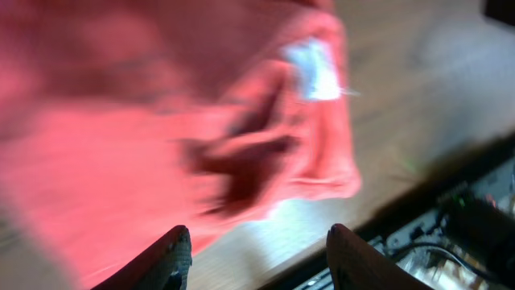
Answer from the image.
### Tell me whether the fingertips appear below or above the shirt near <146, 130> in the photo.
Below.

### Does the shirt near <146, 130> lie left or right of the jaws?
Left.

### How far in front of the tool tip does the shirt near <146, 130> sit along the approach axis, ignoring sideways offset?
3.9 inches.

